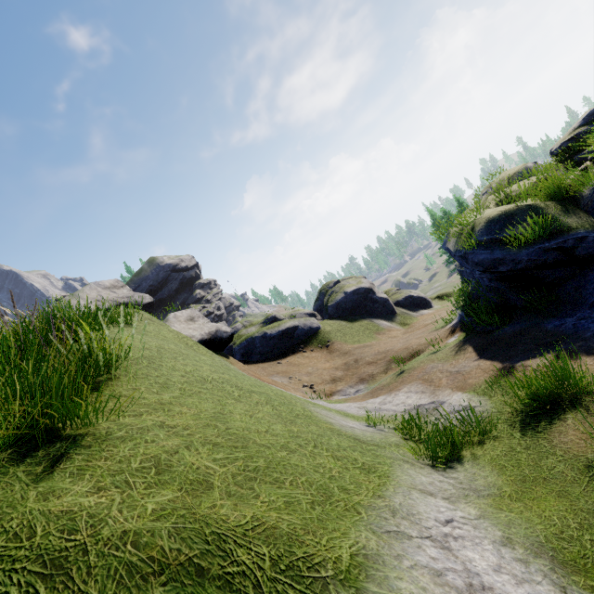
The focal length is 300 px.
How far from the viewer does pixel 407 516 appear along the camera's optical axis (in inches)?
123

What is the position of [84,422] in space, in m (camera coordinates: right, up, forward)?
(-2.07, -1.23, 2.90)

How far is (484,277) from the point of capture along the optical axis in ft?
30.5

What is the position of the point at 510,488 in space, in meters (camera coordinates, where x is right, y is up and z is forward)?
(2.92, -2.63, 4.08)

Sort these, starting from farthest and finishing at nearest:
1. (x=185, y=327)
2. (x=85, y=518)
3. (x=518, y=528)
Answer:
(x=185, y=327) > (x=518, y=528) > (x=85, y=518)

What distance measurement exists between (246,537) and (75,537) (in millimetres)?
1144

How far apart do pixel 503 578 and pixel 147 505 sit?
10.2ft

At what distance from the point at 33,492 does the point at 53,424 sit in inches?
27.3

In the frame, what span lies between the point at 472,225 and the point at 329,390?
1002cm

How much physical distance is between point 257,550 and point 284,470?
951 mm

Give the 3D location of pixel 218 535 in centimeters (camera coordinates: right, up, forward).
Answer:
(-58, -176, 220)

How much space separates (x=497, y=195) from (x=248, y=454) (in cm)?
1456

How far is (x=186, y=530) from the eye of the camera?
85.3 inches

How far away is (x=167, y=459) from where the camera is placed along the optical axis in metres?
2.76

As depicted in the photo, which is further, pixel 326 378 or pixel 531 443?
pixel 326 378

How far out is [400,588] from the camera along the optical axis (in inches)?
86.7

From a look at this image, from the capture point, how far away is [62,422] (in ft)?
9.10

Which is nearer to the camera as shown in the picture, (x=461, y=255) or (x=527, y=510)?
(x=527, y=510)

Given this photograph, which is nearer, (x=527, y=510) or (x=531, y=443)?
(x=527, y=510)

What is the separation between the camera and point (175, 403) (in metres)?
4.02

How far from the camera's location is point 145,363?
518cm

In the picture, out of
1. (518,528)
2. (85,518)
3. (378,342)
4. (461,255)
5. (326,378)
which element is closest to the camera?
(85,518)

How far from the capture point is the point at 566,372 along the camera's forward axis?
203 inches
